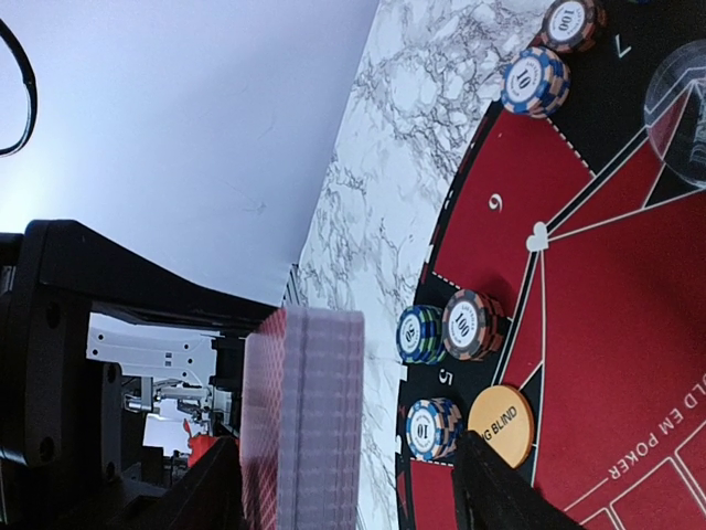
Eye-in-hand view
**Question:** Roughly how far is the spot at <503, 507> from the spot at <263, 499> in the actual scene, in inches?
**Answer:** About 2.0 in, straight-line.

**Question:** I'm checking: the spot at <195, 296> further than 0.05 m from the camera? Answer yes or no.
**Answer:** yes

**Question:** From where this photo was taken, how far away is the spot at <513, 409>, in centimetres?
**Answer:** That's 17.2 cm.

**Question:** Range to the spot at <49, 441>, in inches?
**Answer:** Close to 3.2 in.

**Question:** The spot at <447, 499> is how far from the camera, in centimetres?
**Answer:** Its depth is about 20.7 cm.

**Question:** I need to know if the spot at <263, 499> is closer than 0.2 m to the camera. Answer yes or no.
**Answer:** yes

